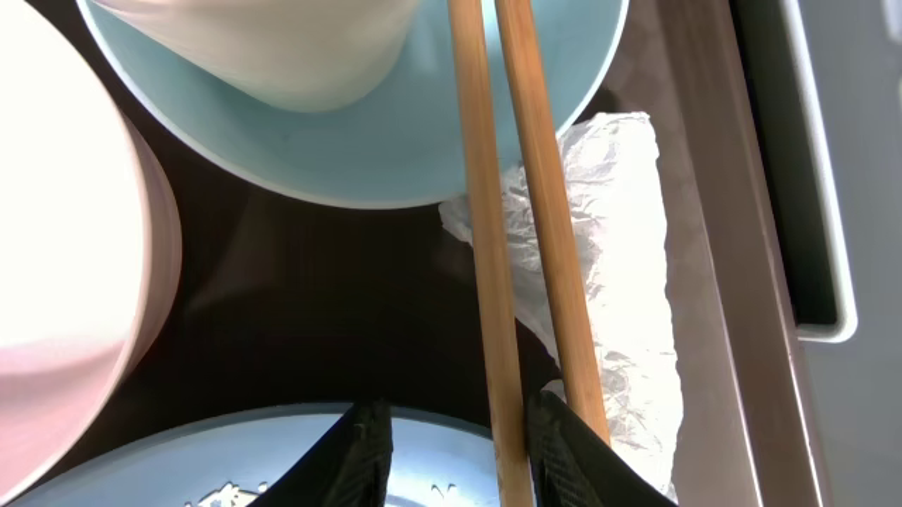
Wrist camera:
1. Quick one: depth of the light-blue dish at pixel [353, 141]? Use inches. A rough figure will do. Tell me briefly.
Depth: 5 inches.
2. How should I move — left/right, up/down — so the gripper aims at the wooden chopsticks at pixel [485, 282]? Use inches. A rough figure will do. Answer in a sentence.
The move is 0 inches to the right and 1 inch up.
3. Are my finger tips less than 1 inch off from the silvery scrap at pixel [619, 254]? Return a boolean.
False
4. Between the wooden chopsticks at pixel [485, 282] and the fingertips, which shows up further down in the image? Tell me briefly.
In the image, the fingertips appear further down.
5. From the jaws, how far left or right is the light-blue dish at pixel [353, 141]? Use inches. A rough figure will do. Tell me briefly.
Approximately 1 inch to the left.
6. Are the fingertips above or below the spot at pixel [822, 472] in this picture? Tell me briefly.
The fingertips appear above the spot at pixel [822, 472] in the picture.
